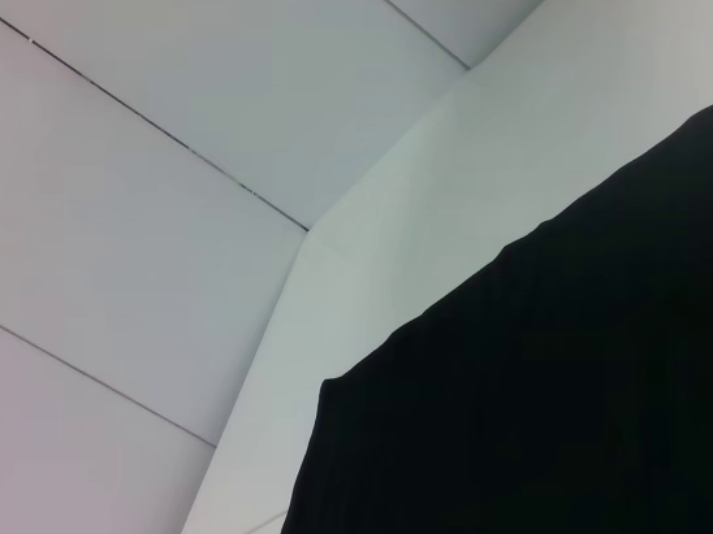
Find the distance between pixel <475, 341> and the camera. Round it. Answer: Roughly 23 in.
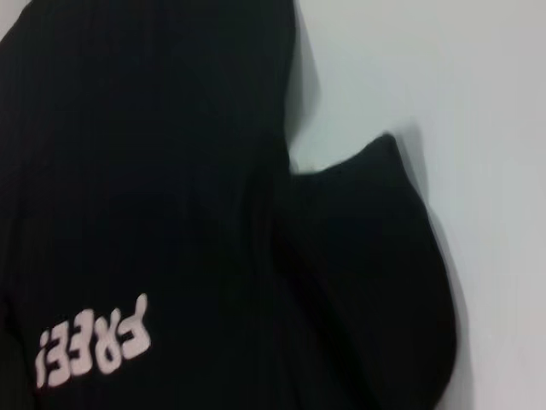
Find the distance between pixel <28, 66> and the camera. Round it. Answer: Roughly 27 in.
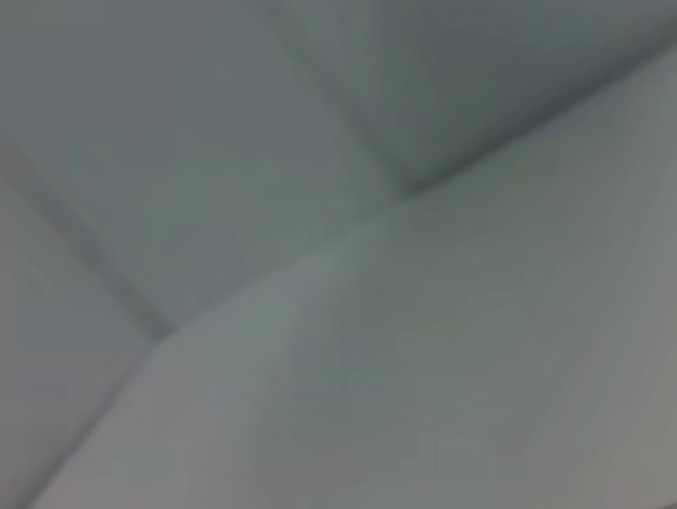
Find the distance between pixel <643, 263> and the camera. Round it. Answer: Roughly 23 in.
